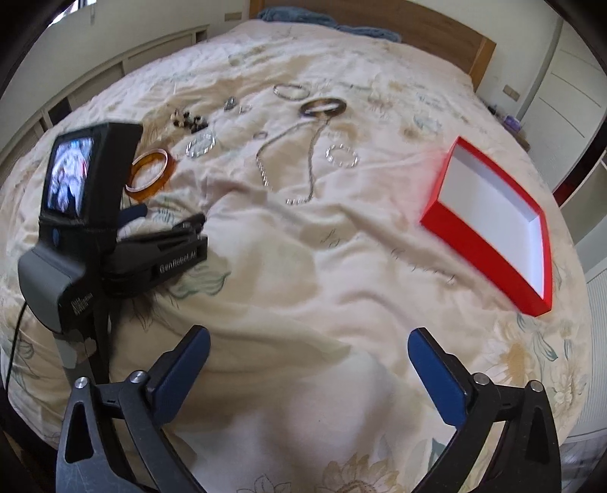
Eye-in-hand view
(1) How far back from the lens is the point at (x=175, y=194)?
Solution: approx. 8.5 in
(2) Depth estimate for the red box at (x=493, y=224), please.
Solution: approx. 9.8 in
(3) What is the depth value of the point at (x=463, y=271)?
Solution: approx. 7.6 in
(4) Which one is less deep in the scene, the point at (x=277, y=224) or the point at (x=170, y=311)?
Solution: the point at (x=170, y=311)
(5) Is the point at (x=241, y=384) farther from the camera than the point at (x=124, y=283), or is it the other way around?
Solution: the point at (x=241, y=384)
